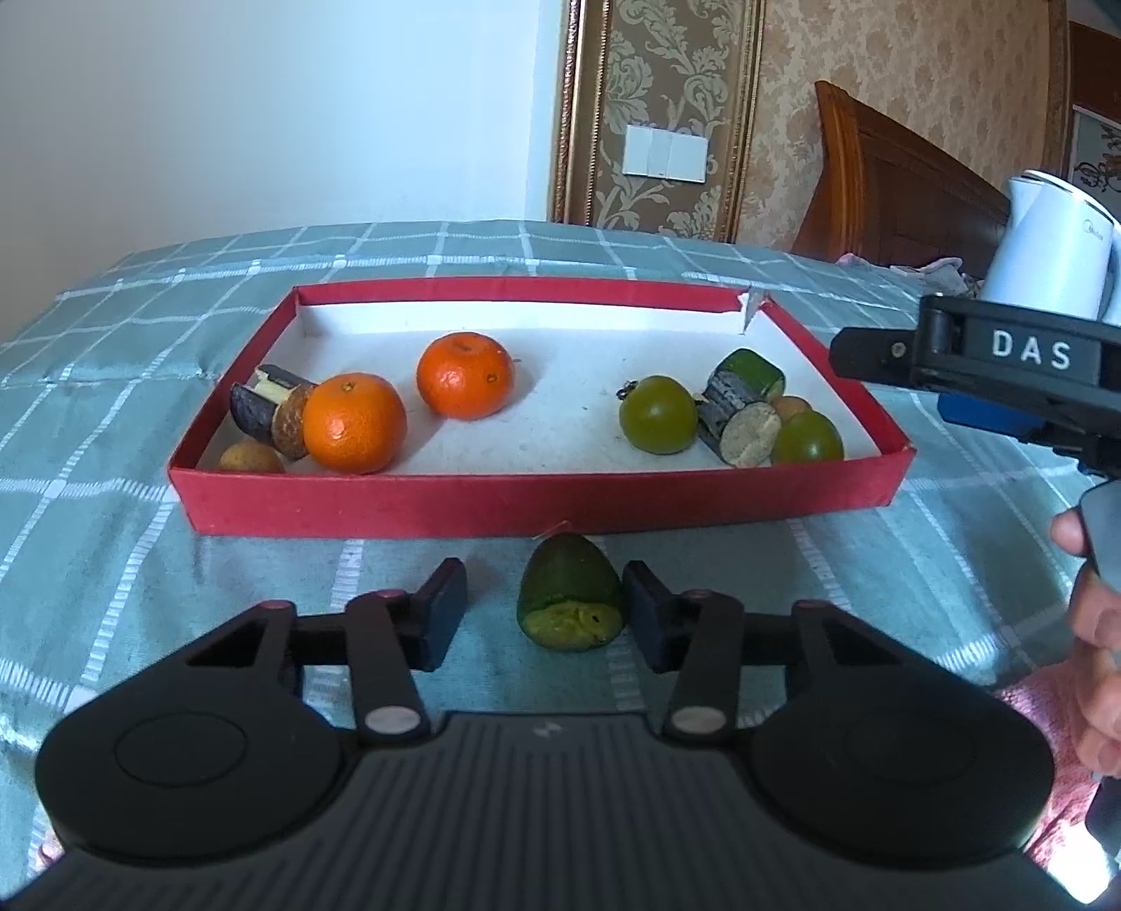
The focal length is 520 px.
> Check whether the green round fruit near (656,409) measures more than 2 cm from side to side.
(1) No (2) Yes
(2) Yes
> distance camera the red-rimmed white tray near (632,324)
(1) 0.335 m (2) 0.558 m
(1) 0.335 m
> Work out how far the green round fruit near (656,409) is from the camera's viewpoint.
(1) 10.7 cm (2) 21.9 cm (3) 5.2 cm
(2) 21.9 cm
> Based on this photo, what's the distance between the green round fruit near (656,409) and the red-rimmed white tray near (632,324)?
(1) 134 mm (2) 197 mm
(1) 134 mm
